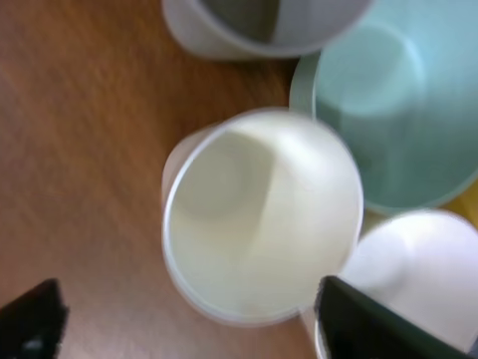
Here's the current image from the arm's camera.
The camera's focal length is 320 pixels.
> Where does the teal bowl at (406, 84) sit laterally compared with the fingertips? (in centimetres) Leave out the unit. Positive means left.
-14
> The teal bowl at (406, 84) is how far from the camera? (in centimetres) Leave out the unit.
20
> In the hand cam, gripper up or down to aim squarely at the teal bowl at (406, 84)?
up
